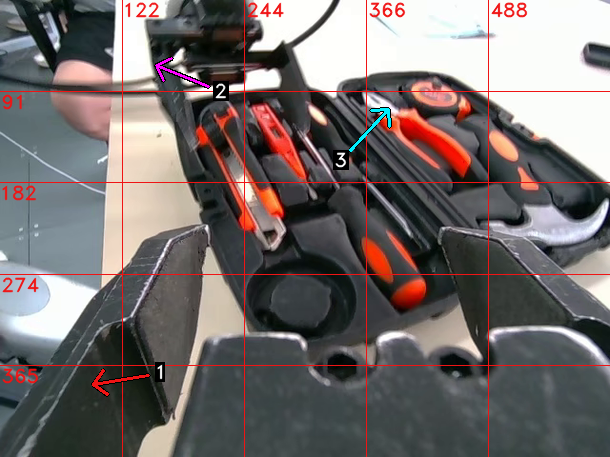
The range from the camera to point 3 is 34.7 centimetres.
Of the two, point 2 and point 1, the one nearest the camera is point 1.
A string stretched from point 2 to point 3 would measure 20.0 centimetres.
